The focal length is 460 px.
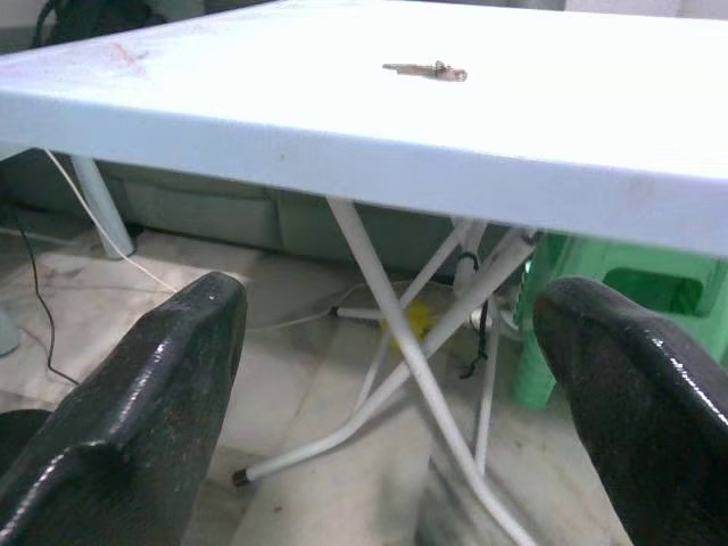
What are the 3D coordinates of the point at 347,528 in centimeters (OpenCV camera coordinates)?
(-2.7, 44.8, 79.5)

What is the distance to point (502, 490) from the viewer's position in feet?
2.757

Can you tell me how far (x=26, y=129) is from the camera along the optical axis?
1.062ft

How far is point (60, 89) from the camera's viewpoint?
0.317 m

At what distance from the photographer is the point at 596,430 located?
0.079m

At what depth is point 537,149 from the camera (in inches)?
9.15

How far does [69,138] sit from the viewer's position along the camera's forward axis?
0.316m

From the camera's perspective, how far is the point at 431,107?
0.294m

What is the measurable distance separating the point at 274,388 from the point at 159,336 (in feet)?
3.262

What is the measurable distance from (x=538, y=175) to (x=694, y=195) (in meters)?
0.069

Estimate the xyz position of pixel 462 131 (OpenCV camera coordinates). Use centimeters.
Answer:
(5.5, -7.6, 25.5)

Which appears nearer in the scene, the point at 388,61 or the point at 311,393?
the point at 388,61

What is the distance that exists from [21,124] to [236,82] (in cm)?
15.1

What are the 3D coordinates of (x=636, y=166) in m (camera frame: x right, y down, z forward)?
(0.129, -0.048, 0.216)

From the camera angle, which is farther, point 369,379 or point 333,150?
point 369,379

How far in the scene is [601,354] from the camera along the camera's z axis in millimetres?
76

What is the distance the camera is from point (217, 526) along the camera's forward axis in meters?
0.799

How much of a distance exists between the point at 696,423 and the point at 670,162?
0.205m

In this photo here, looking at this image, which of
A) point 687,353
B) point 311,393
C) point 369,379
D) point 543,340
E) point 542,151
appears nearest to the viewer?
point 687,353

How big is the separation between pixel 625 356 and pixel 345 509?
85.8cm

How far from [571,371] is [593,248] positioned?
72.0 cm

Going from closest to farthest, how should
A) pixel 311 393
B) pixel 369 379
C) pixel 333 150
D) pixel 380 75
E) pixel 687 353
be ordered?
pixel 687 353 → pixel 333 150 → pixel 380 75 → pixel 369 379 → pixel 311 393
